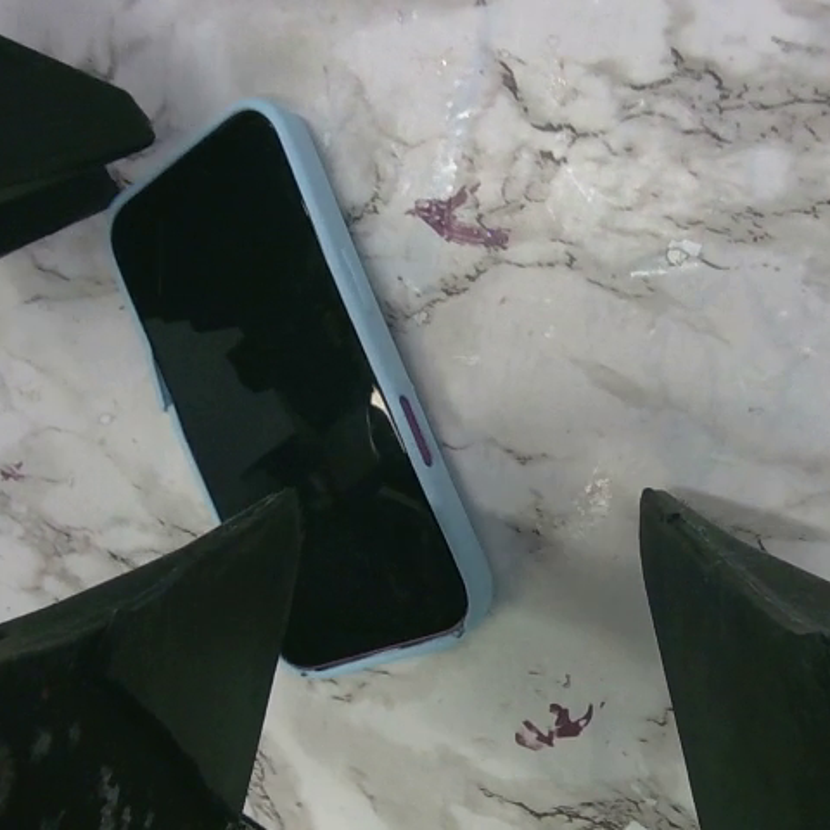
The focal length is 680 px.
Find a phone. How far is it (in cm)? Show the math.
Pixel: (282, 376)
Endpoints: (186, 148), (396, 656)
Span in the image = √((396 - 186)² + (656 - 148)²) = 550 px
Actual span ≈ 14.9 cm
Depth = focal length × actual span / span in the image = 680 × 14.9 / 550 = 18.4 cm
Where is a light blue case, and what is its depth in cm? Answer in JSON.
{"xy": [320, 203], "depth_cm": 17.3}
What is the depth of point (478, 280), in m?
0.17
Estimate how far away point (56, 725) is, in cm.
6.7
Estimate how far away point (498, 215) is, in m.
0.16
